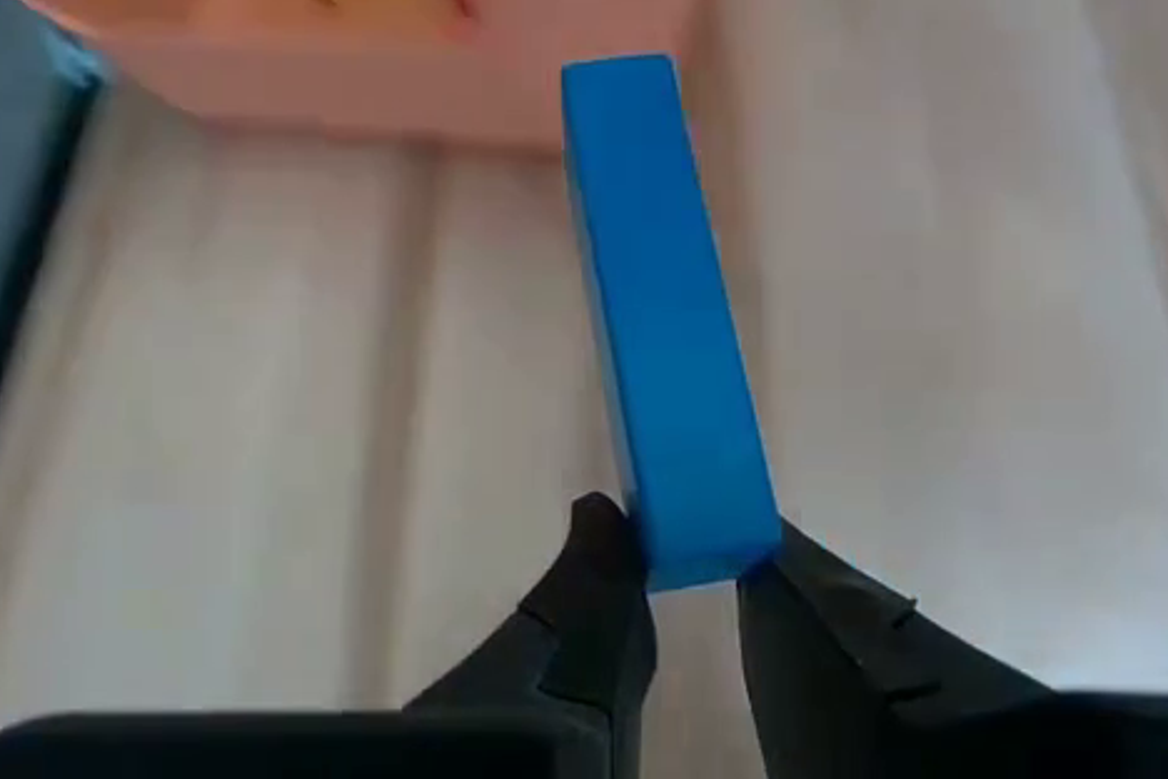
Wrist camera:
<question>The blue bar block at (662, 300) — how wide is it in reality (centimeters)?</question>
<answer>1.5 cm.</answer>
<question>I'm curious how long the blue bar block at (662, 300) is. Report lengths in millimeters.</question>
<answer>62 mm.</answer>
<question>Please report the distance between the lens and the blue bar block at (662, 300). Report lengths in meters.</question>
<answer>0.089 m.</answer>
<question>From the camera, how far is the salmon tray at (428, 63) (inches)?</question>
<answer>7.7 in.</answer>
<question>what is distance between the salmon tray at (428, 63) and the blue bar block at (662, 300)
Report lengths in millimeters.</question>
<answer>138 mm.</answer>
